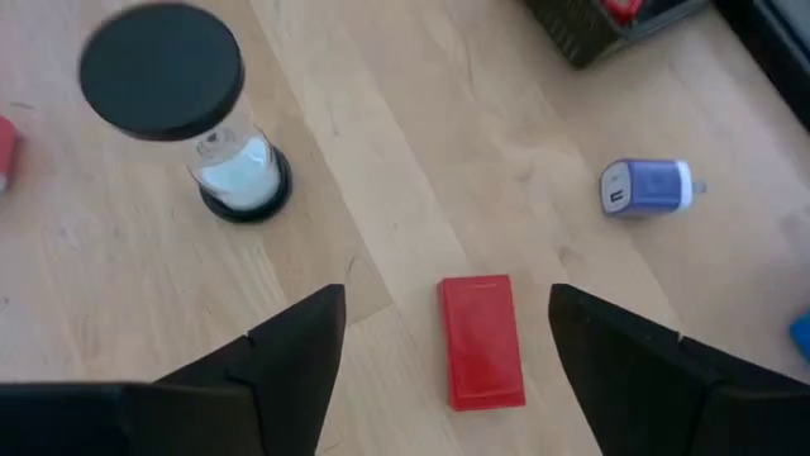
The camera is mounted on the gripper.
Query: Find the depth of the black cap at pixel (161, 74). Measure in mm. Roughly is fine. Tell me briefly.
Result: Looks like 120 millimetres.
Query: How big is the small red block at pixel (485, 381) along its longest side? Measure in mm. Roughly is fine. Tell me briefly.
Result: 59 millimetres.
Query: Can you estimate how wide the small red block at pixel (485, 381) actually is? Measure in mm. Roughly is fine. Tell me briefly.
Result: Roughly 34 millimetres.
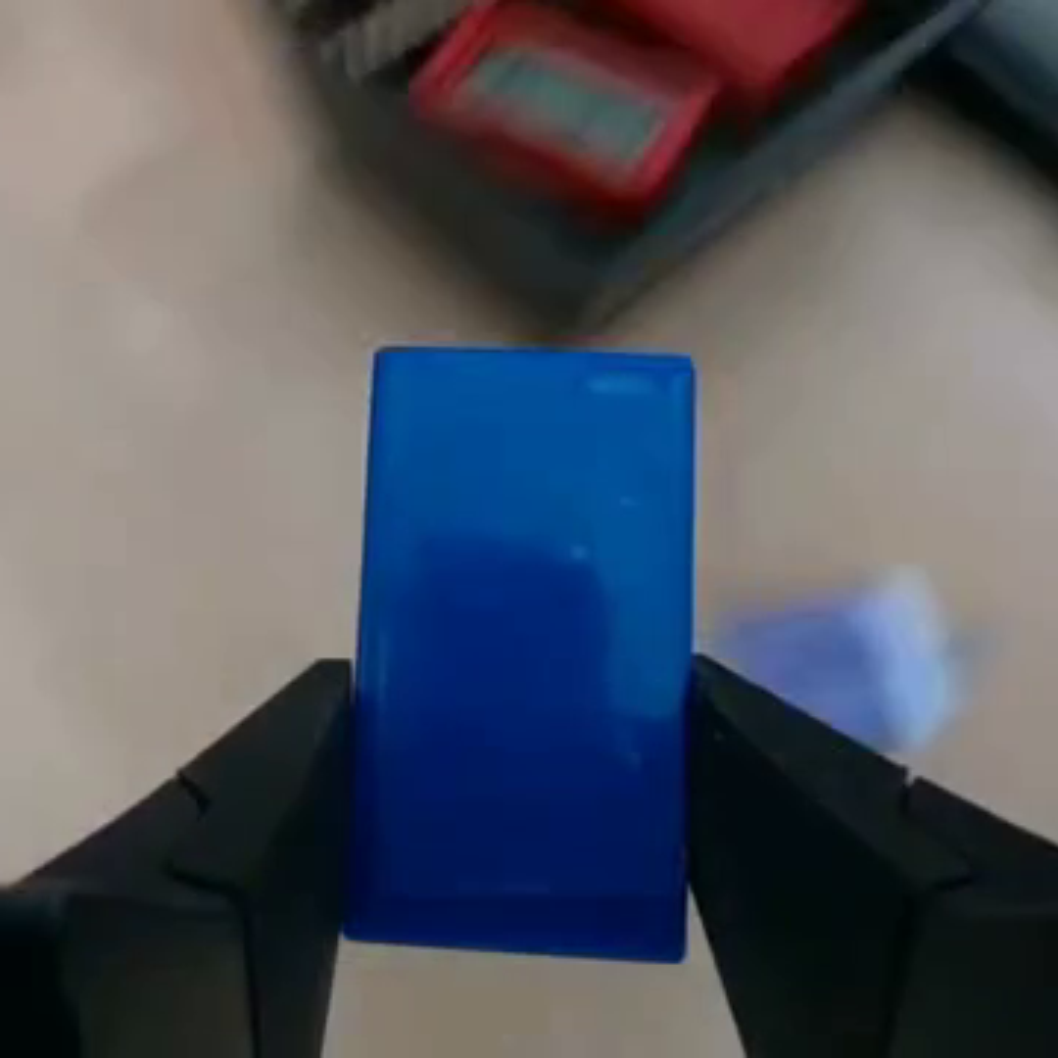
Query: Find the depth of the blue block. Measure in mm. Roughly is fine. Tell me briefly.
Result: Looks like 97 millimetres.
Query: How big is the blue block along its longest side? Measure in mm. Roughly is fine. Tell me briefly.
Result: 60 millimetres.
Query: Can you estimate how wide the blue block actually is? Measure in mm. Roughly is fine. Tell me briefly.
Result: Roughly 33 millimetres.
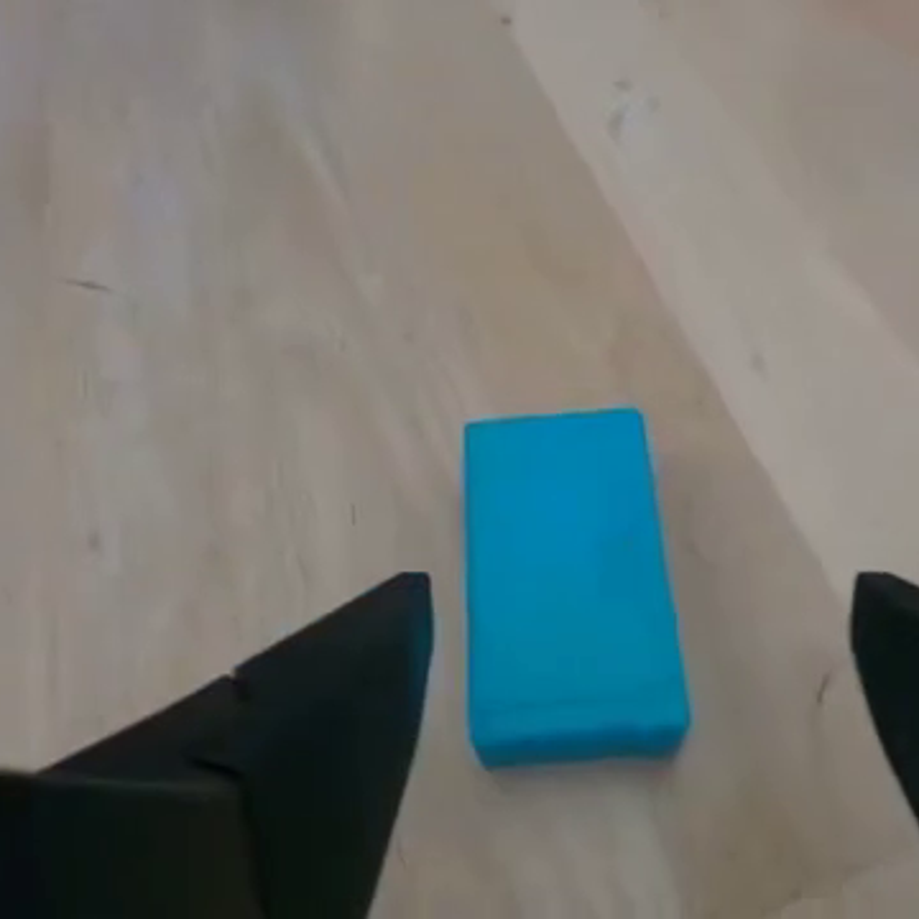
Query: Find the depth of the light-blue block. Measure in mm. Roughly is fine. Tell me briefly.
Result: Looks like 131 millimetres.
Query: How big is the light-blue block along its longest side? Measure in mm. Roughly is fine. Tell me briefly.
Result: 62 millimetres.
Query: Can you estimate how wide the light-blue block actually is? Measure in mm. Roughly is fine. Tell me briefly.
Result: Roughly 33 millimetres.
